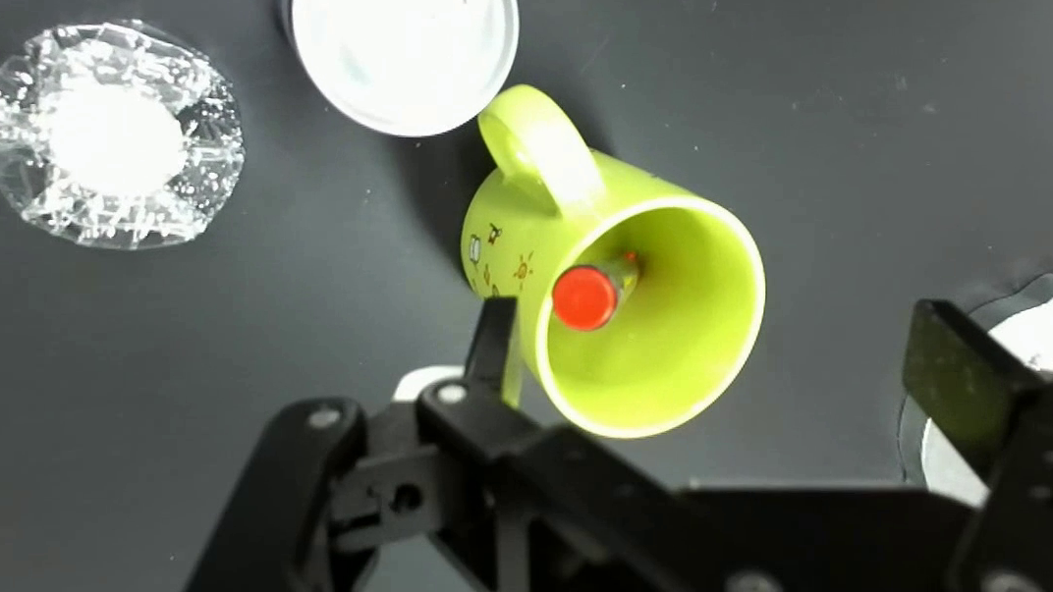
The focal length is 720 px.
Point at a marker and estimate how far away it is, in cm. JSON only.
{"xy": [593, 286], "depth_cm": 19.7}
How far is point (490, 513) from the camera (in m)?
0.10
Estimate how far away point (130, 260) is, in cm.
25.3
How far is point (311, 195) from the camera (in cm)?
27.0
